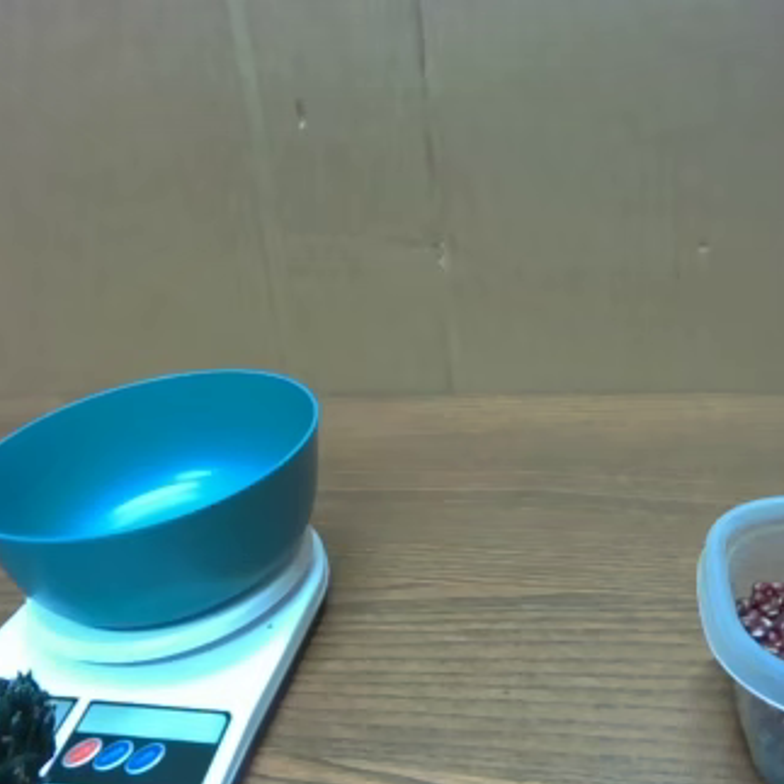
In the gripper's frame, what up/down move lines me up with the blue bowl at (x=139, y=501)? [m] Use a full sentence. The gripper's vertical error to the blue bowl at (x=139, y=501), expressed in its own frame, is 0.145 m down.
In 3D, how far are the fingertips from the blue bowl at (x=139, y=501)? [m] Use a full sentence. From the fingertips, the distance to the blue bowl at (x=139, y=501) comes to 0.382 m.
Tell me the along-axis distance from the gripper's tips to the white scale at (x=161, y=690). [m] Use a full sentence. Moving straight along its axis, the tool tip reaches the level of the white scale at (x=161, y=690) after 0.188 m.
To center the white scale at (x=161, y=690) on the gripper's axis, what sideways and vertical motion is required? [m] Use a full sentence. The alignment correction needed for the white scale at (x=161, y=690) in the tool frame is 0.120 m to the left and 0.169 m down.
